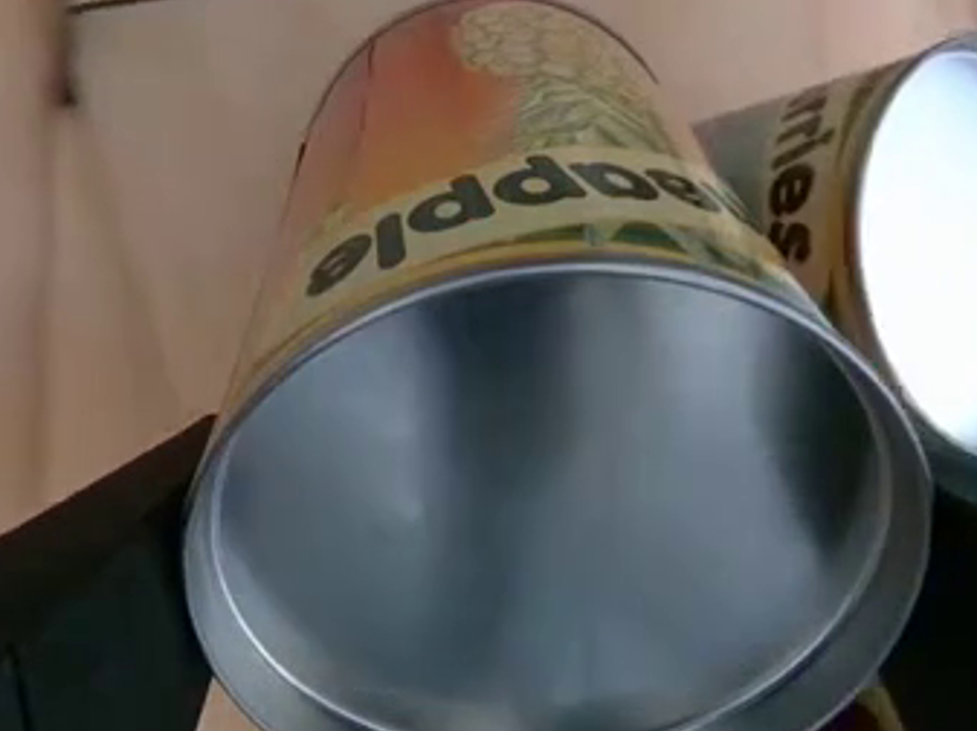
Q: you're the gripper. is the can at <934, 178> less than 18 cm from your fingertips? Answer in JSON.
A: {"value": true}
